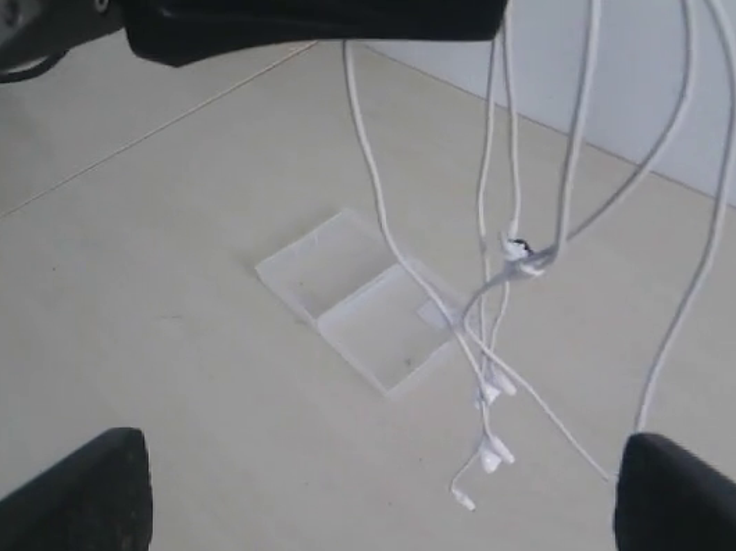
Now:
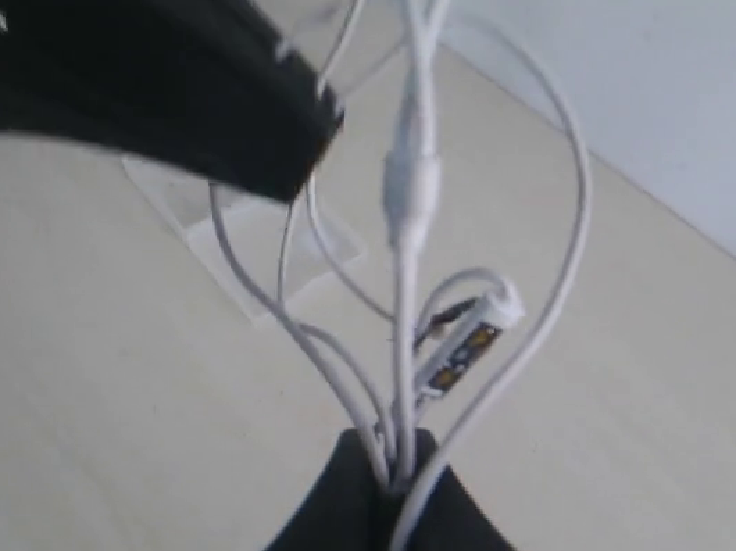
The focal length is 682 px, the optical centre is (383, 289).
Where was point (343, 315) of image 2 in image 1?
[471, 379]
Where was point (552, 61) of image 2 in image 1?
[640, 107]
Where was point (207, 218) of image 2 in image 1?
[334, 307]
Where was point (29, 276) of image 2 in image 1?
[188, 380]
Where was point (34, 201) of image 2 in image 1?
[185, 315]
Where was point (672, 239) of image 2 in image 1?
out of view
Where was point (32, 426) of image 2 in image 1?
[203, 514]
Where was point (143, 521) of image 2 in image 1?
out of view
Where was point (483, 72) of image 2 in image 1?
[574, 131]
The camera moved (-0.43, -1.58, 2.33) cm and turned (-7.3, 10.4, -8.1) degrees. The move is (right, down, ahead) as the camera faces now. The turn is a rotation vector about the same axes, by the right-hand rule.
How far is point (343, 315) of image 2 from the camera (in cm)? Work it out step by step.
Match in image 1: (471, 379)
Lens distortion: small
With the camera's turn undone = (471, 379) rotated by (7.3, -10.4, 8.1) degrees = (339, 294)
Parallax in y = 294 - 315 = -21 px
Pixels from centre = 294 - 289 = 5 px
Depth = (focal length * move down - pixels from centre * move ahead) / parallax = (682 * (-1.58) - 5 * 2.33) / (-21) = (-1077.56 - 11.65) / (-21) = -1089.21 / (-21) = 51.9 cm
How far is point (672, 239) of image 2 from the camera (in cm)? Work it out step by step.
Match in image 1: out of view, so can't triangulate
Depth ≈ 60.0 cm
